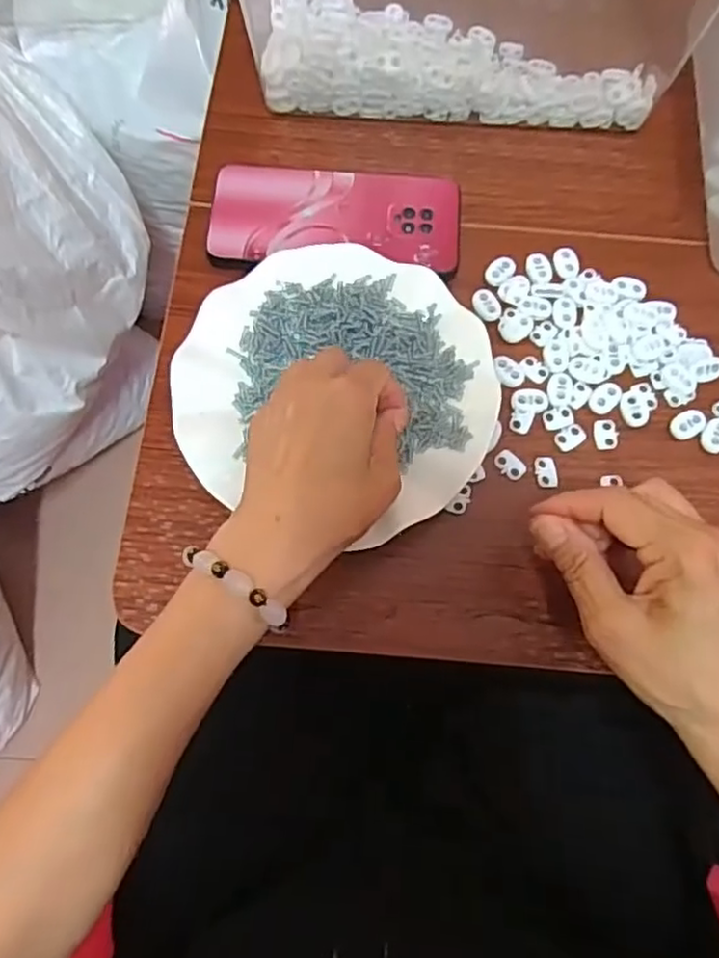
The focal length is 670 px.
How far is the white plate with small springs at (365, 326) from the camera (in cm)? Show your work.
Edge pixels: (171, 398), (500, 398)
True span across the line of sight ~ 19.5 cm
Span in the image = 500 - 171 = 329 px
Depth = focal length * true span / span in the image = 670 * 19.5 / 329 = 39.7 cm
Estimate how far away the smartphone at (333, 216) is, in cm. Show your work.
Edge pixels: (210, 211), (459, 228)
True span across the line of sight ~ 16.5 cm
Span in the image = sqrt((459 - 210)**2 + (228 - 211)**2) = 250 px
Depth = focal length * true span / span in the image = 670 * 16.5 / 250 = 44.2 cm
